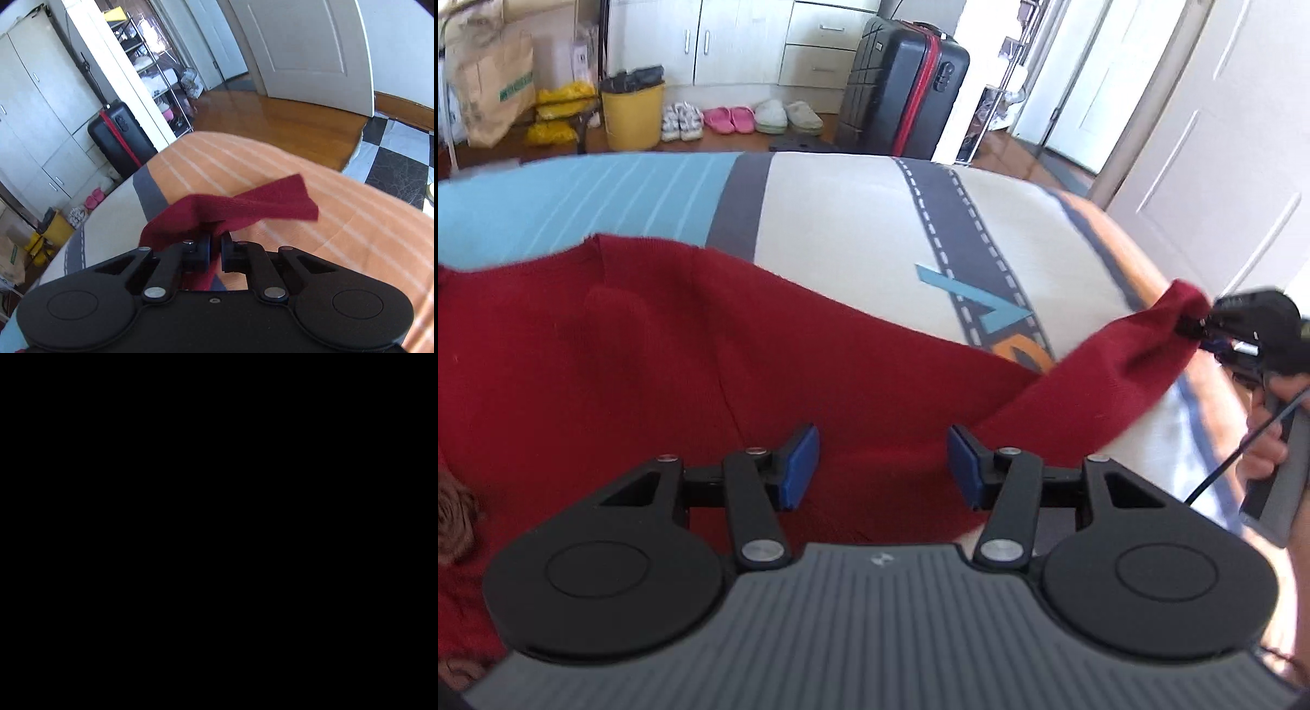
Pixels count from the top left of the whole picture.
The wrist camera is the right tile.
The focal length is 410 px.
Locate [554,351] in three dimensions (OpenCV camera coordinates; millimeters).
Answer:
(-161, 4, 152)

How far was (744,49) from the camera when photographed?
1188mm

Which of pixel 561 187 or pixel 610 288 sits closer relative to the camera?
pixel 610 288

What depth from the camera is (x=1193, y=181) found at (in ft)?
3.587

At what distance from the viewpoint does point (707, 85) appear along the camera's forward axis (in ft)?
4.068

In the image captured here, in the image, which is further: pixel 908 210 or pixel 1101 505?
pixel 908 210

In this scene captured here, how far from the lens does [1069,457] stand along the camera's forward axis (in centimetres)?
17.5

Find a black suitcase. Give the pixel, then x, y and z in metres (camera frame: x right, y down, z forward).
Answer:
(906, 87), at (0.057, -0.602, 0.833)

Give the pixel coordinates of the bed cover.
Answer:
(847,217)

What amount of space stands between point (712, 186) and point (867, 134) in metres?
0.739

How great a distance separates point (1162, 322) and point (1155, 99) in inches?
66.54

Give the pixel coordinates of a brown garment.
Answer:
(455, 518)

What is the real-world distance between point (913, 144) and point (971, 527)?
99.5 cm

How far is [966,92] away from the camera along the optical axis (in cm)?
96.9

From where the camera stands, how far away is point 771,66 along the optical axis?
4.222 feet

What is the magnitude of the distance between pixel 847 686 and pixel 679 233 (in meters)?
0.278

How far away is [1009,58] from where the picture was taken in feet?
3.586

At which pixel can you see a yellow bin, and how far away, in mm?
[631, 110], 918 mm

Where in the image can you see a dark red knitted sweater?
(655, 349)

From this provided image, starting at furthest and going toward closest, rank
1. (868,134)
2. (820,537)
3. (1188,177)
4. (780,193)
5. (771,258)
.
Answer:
(1188,177) → (868,134) → (780,193) → (771,258) → (820,537)

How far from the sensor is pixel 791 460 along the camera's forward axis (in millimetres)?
107

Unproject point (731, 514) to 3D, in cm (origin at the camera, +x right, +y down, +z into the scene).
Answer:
(-2.9, 3.4, 7.1)
